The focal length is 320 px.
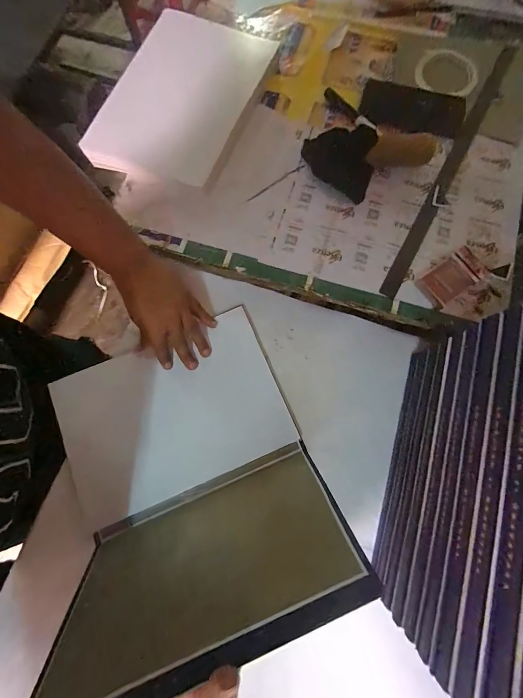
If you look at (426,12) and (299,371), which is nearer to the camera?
(299,371)

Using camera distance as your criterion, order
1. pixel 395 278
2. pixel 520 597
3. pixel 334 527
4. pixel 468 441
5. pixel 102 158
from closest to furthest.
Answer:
pixel 520 597
pixel 468 441
pixel 334 527
pixel 395 278
pixel 102 158

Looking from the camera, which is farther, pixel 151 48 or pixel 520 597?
pixel 151 48

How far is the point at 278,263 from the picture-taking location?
459 mm

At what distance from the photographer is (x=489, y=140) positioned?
1.617ft

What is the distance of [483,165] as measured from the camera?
484mm

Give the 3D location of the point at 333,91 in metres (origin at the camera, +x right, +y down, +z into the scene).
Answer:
(0.119, -0.423, 0.513)

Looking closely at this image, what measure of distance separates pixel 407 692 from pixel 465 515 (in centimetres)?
33.7

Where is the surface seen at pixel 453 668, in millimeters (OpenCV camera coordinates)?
(138, 229, 231)

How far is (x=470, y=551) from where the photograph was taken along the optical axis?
0.803ft

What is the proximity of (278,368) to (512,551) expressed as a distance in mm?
311

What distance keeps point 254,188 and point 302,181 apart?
7.4cm

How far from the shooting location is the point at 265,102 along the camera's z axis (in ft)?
1.693

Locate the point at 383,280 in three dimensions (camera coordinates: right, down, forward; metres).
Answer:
(0.172, -0.097, 0.445)

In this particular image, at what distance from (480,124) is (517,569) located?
609 millimetres

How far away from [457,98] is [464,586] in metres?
0.662

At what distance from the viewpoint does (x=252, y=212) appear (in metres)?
0.479

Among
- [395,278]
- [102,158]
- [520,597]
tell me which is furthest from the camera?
[102,158]

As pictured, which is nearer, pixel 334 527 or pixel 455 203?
pixel 334 527

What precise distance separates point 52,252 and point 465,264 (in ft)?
4.632

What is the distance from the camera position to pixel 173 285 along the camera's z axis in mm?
436

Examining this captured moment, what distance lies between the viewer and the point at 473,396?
11.51 inches

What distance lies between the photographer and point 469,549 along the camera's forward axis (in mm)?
246
